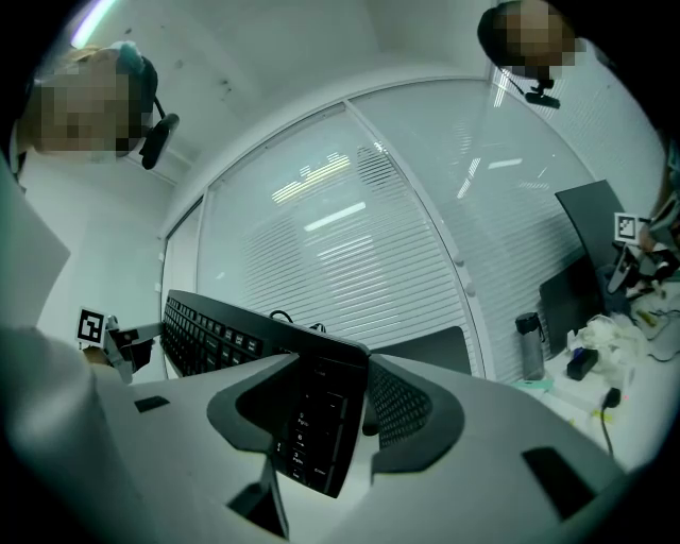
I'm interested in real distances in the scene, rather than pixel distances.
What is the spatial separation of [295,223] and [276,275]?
0.22 metres

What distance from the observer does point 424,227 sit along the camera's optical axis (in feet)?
1.51

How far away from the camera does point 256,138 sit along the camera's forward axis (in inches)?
34.07

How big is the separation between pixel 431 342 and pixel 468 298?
6.50 inches

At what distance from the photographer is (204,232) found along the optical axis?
0.89m

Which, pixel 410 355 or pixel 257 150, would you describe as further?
pixel 257 150

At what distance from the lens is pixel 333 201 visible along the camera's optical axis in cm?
58.9

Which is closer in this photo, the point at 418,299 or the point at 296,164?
the point at 418,299

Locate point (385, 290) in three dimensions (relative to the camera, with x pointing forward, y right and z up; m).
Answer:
(0.466, 0.146, -0.045)

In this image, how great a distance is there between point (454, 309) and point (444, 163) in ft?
1.72

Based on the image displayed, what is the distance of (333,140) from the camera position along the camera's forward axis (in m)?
0.67

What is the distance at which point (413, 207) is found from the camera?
0.48 meters

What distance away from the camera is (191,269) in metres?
0.94

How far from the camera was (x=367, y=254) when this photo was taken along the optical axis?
1.658 ft

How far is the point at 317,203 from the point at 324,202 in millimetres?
32

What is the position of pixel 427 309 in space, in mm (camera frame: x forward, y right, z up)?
(416, 260, -97)

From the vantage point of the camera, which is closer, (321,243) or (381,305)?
(381,305)
